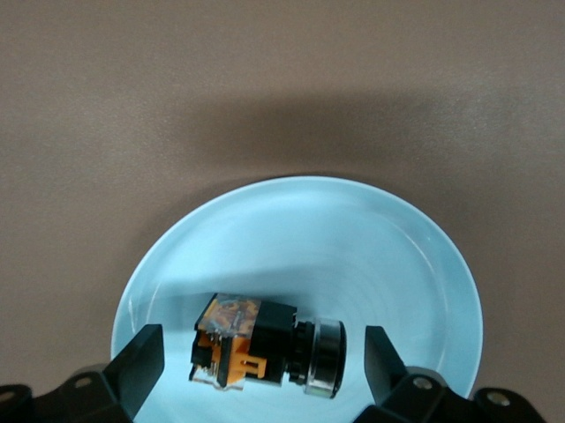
[request] Picture-wise, is the round pale-blue plate at 415,256 up or down from the orange switch at 266,345?
[reply] up
[request] quick one: does the orange switch at 266,345 move right or left to get to the round pale-blue plate at 415,256?
[reply] right
[request] If the gripper travels 2.8 cm the way it's pointing, do its fingertips stop short of the point level with the round pale-blue plate at 415,256?
[reply] nope
